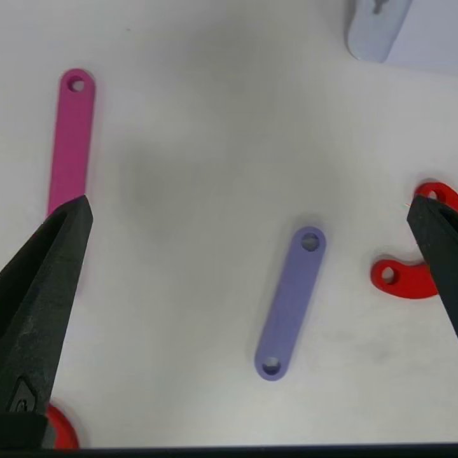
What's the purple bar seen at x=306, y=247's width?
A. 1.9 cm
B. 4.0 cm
A
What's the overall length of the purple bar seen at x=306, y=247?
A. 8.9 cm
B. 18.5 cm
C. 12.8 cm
A
